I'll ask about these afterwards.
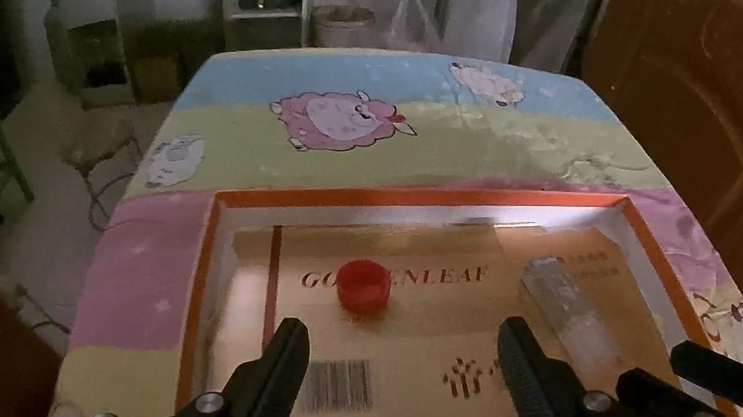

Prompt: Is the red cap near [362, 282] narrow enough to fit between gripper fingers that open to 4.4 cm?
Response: yes

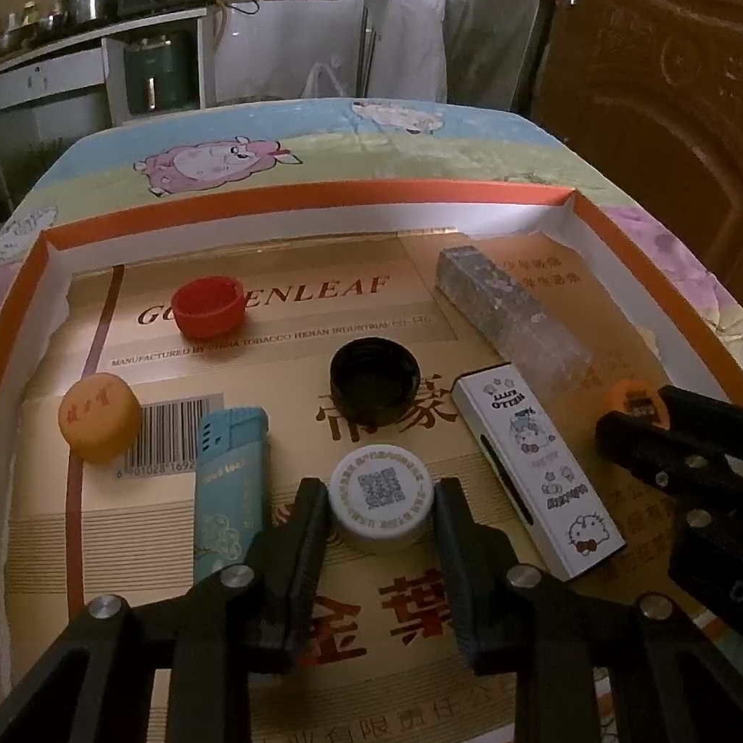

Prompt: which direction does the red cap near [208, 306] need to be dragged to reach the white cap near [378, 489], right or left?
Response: right

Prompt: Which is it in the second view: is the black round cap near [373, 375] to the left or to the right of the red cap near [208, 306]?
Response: right

